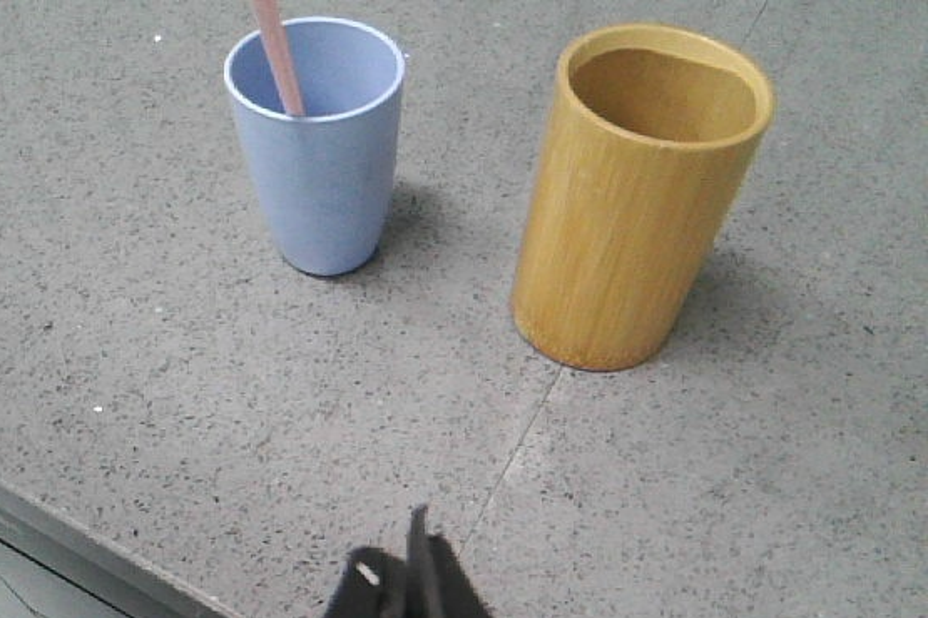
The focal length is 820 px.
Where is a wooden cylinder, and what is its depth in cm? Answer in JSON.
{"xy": [662, 109], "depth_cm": 35.8}
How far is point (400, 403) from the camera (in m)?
0.38
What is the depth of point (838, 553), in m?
0.34
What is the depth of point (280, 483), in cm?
35.8
